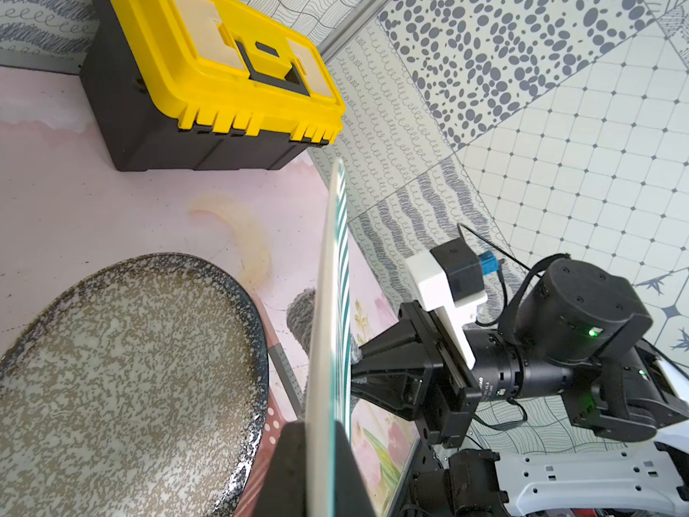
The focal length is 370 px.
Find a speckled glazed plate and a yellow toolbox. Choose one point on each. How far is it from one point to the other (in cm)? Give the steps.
Speckled glazed plate: at (103, 451), depth: about 27.1 cm
Yellow toolbox: at (212, 89), depth: about 38.2 cm
Difference across the image: about 29.7 cm
Depth difference = 38.2 - 27.1 = 11.1 cm
Total distance = sqrt(difference across the image^2 + depth difference^2) = sqrt(29.7^2 + 11.1^2) = 31.7 cm
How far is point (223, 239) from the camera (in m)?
0.530
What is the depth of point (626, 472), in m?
0.434
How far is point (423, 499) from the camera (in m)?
0.563
